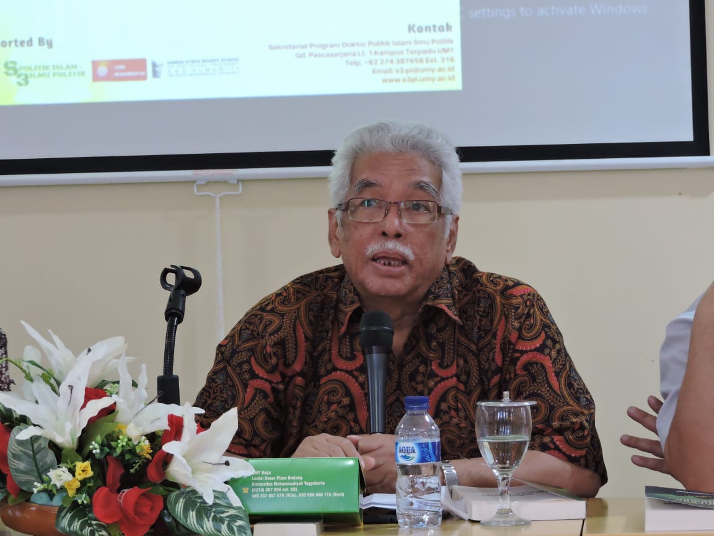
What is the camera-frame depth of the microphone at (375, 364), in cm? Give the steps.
Opposite edges: (375, 311), (375, 433)
Actual size parallel to the image plane ≈ 16.3 cm
Size in the image = 433 − 311 = 122 px
Focal length ≈ 2580 px
Depth = focal length × actual size ÷ size in the image = 2580 × 16.3 ÷ 122 = 344.7 cm
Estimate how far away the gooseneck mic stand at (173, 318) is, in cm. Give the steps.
Opposite edges: (181, 265), (177, 405)
Actual size parallel to the image plane ≈ 18.6 cm
Size in the image = √((181 − 177)² + (405 − 265)²) = 140 px
Depth = focal length × actual size ÷ size in the image = 2580 × 18.6 ÷ 140 = 342.8 cm
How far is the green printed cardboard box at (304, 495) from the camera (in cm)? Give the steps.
Opposite edges: (228, 483), (363, 486)
Actual size parallel to the image plane ≈ 17.0 cm
Size in the image = √((363 − 228)² + (486 − 483)²) = 135 px
Depth = focal length × actual size ÷ size in the image = 2580 × 17.0 ÷ 135 = 324.9 cm
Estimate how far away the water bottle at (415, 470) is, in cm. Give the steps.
Opposite edges: (416, 395), (420, 528)
Actual size parallel to the image plane ≈ 17.1 cm
Size in the image = √((420 − 416)² + (528 − 395)²) = 133 px
Depth = focal length × actual size ÷ size in the image = 2580 × 17.1 ÷ 133 = 331.7 cm
